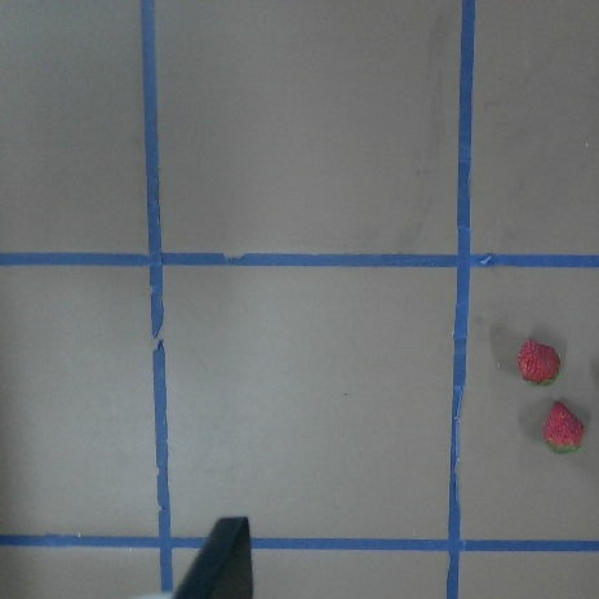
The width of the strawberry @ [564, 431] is 32 mm.
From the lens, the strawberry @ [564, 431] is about 467 mm away.
